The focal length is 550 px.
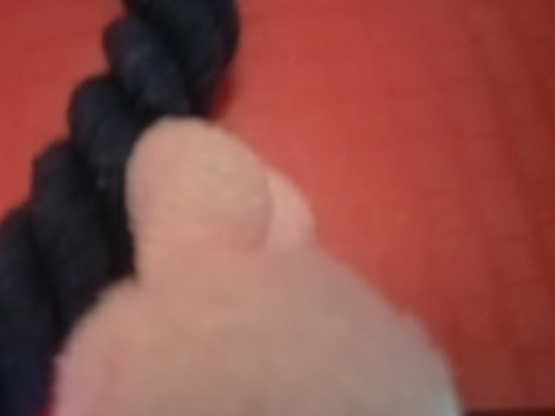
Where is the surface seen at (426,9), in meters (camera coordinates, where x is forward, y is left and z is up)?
(0.092, -0.023, 0.031)

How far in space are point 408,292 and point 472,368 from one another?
0.043 feet

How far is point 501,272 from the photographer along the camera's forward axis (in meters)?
0.08

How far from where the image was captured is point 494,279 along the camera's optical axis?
3.08 inches

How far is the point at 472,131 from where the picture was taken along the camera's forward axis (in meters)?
0.09

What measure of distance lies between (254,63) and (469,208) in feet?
0.12

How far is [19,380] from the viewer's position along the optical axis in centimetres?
5.6

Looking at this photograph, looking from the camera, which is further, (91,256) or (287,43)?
(287,43)

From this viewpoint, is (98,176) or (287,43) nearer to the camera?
(98,176)

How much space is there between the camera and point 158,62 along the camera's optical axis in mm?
70

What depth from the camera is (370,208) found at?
0.08 metres

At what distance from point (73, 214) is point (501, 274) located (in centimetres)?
5.8

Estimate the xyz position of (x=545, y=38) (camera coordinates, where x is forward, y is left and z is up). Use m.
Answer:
(0.093, -0.043, 0.027)

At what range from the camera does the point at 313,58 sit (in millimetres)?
87

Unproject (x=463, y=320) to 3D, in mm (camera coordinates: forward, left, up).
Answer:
(76, -25, -15)

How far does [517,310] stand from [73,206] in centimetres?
6.0

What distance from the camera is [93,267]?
60 mm

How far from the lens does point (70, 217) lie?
2.41 inches

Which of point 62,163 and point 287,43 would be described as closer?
point 62,163
